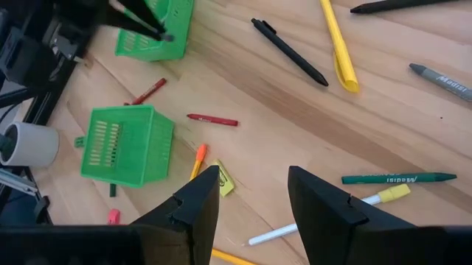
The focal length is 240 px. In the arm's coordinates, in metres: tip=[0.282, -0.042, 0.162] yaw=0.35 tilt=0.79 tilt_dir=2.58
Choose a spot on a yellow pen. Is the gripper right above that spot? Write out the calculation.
Yellow pen: pixel (343, 65)
Where the gripper would land: (329, 185)
Error right in the picture ≈ 0.028 m
Error up in the picture ≈ 0.125 m
Picture right, in the arm's axes = (cos(yaw), sin(yaw)) = (cos(0.35), sin(0.35)) = (0.939, 0.343)
Picture up, in the arm's axes = (-sin(yaw), cos(yaw)) = (-0.343, 0.939)
Move = error right * picture right + error up * picture up = 0.028 * (0.939, 0.343) + 0.125 * (-0.343, 0.939) = (-0.017, 0.127) m
Goal = tip + move = (0.282, -0.042) + (-0.017, 0.127) = (0.265, 0.085) m
Length of the move = sqrt((-0.017)^2 + 0.127^2) = 0.128 m
Lined up (within 0.02 m)? 0.128 >= 0.02, so no
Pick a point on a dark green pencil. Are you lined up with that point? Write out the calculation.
Dark green pencil: pixel (417, 177)
Where the gripper would land: (329, 185)
Error right in the picture ≈ 0.075 m
Error up in the picture ≈ 0.005 m
Picture right, in the arm's axes = (cos(yaw), sin(yaw)) = (cos(0.35), sin(0.35)) = (0.939, 0.343)
Picture up, in the arm's axes = (-sin(yaw), cos(yaw)) = (-0.343, 0.939)
Move = error right * picture right + error up * picture up = 0.075 * (0.939, 0.343) + 0.005 * (-0.343, 0.939) = (0.069, 0.030) m
Goal = tip + move = (0.282, -0.042) + (0.069, 0.030) = (0.351, -0.012) m
Length of the move = sqrt(0.069^2 + 0.030^2) = 0.075 m
Lined up (within 0.02 m)? 0.075 >= 0.02, so no
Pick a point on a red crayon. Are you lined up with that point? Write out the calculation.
Red crayon: pixel (202, 118)
Where the gripper would land: (329, 185)
Error right in the picture ≈ -0.163 m
Error up in the picture ≈ 0.096 m
Picture right, in the arm's axes = (cos(yaw), sin(yaw)) = (cos(0.35), sin(0.35)) = (0.939, 0.343)
Picture up, in the arm's axes = (-sin(yaw), cos(yaw)) = (-0.343, 0.939)
Move = error right * picture right + error up * picture up = -0.163 * (0.939, 0.343) + 0.096 * (-0.343, 0.939) = (-0.186, 0.034) m
Goal = tip + move = (0.282, -0.042) + (-0.186, 0.034) = (0.096, -0.008) m
Length of the move = sqrt((-0.186)^2 + 0.034^2) = 0.189 m
Lined up (within 0.02 m)? 0.189 >= 0.02, so no
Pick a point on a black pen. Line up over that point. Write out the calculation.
Black pen: pixel (261, 25)
Where the gripper would land: (329, 185)
Error right in the picture ≈ -0.065 m
Error up in the picture ≈ 0.209 m
Picture right, in the arm's axes = (cos(yaw), sin(yaw)) = (cos(0.35), sin(0.35)) = (0.939, 0.343)
Picture up, in the arm's axes = (-sin(yaw), cos(yaw)) = (-0.343, 0.939)
Move = error right * picture right + error up * picture up = -0.065 * (0.939, 0.343) + 0.209 * (-0.343, 0.939) = (-0.133, 0.174) m
Goal = tip + move = (0.282, -0.042) + (-0.133, 0.174) = (0.149, 0.132) m
Length of the move = sqrt((-0.133)^2 + 0.174^2) = 0.219 m
Lined up before moving (within 0.02 m)? 0.219 >= 0.02, so no
